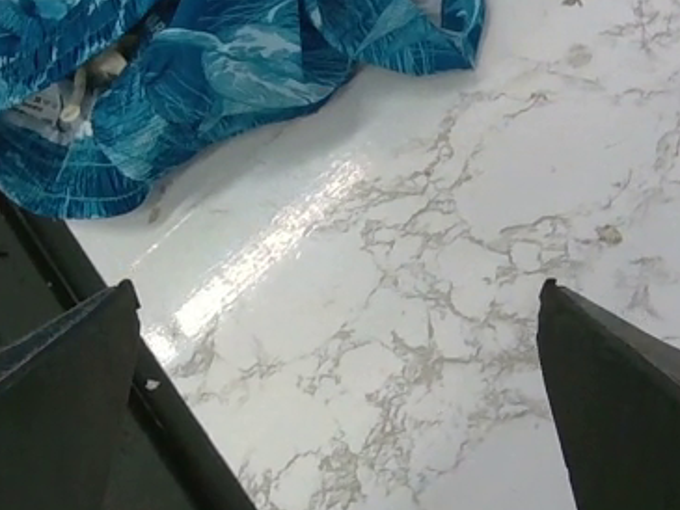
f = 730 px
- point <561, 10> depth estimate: 38.2 cm.
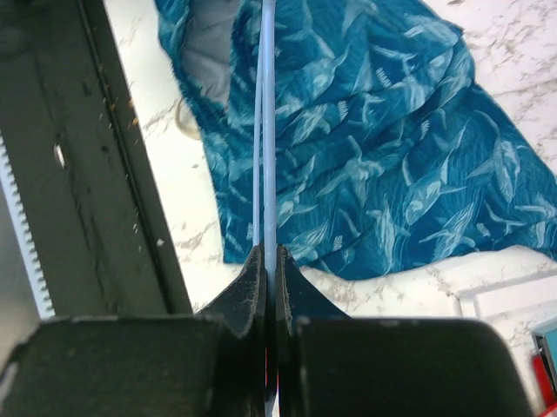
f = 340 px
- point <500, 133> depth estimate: 43.1 cm.
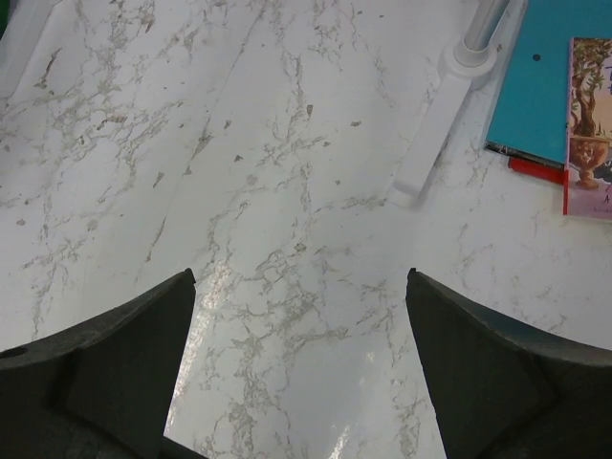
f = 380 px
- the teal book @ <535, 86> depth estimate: 39.1 cm.
